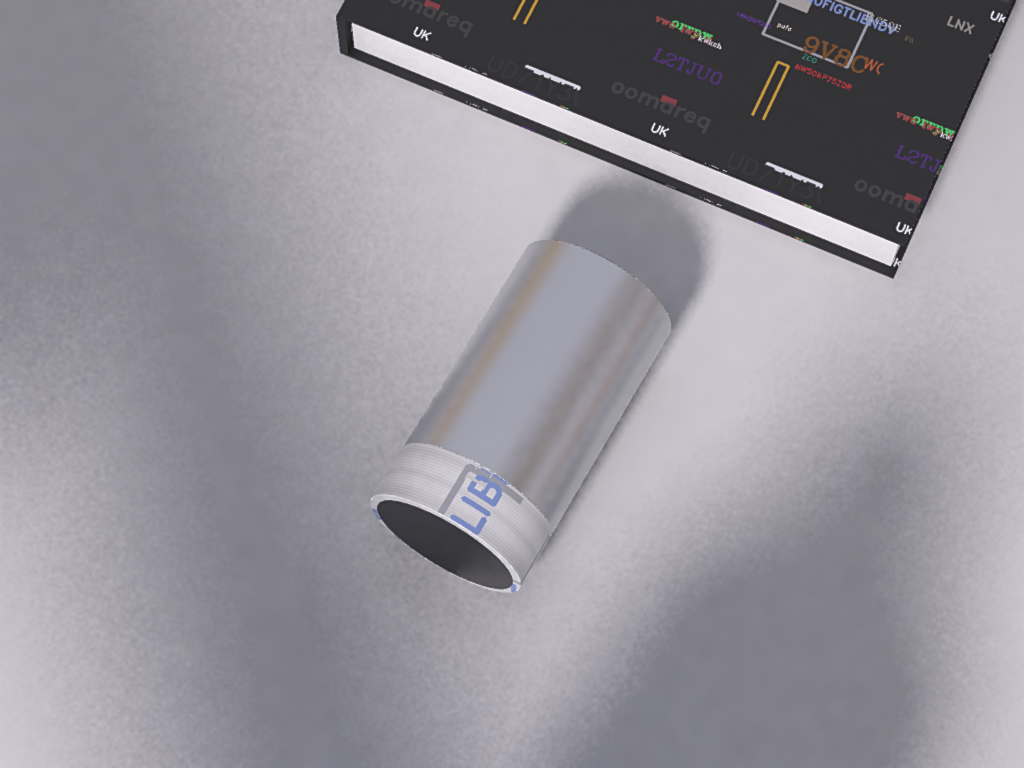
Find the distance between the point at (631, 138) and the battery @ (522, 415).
~8 centimetres.

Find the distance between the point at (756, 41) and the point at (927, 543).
~11 centimetres.

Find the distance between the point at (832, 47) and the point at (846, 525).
~10 centimetres.

